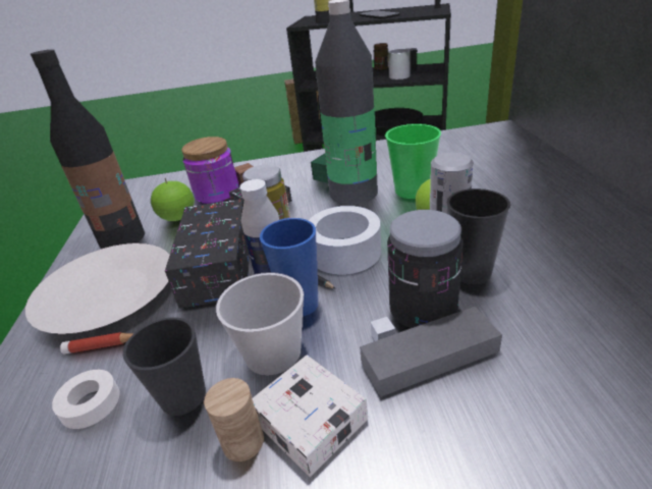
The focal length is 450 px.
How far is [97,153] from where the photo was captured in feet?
2.15

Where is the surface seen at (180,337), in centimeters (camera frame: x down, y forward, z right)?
(9.7, 46.5, -15.1)

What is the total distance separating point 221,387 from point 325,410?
95 millimetres

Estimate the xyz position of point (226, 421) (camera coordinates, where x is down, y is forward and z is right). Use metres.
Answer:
(0.148, 0.374, -0.083)

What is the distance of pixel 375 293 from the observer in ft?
1.90

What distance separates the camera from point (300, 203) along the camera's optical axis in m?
0.81

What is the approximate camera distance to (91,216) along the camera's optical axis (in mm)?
701

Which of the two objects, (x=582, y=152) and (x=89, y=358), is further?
(x=582, y=152)

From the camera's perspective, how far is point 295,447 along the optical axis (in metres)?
0.38

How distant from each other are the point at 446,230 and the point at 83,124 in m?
0.53

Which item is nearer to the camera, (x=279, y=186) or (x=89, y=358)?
(x=89, y=358)

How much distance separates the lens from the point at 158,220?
2.651 feet

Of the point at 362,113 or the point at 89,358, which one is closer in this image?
the point at 89,358

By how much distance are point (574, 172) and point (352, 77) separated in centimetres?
43.7

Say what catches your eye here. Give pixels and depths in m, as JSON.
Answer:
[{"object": "jar", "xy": [424, 267], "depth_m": 0.460}, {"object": "cup", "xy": [479, 230], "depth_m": 0.519}]

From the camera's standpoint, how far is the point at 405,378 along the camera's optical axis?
0.45 meters

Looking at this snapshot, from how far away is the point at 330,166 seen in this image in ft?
2.50

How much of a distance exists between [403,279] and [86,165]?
492 millimetres
